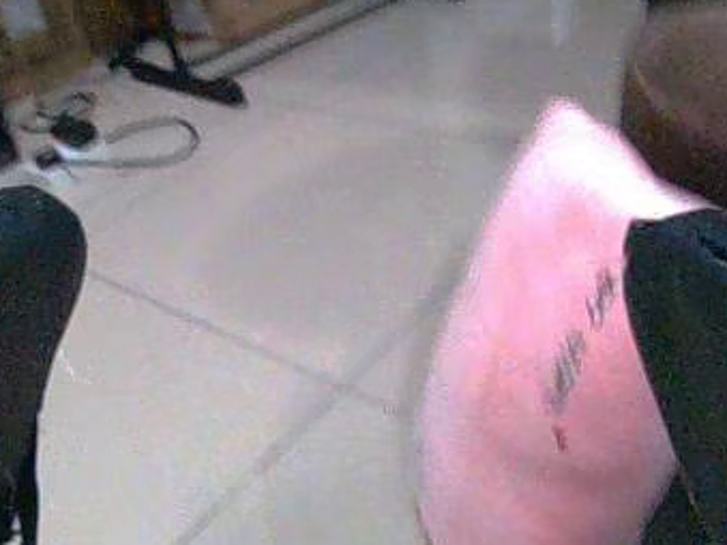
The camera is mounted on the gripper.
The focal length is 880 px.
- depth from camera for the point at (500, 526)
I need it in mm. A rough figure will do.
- 633 mm
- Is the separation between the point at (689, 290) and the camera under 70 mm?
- Nope
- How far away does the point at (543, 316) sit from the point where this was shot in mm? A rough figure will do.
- 585 mm
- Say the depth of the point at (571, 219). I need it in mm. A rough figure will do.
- 587 mm
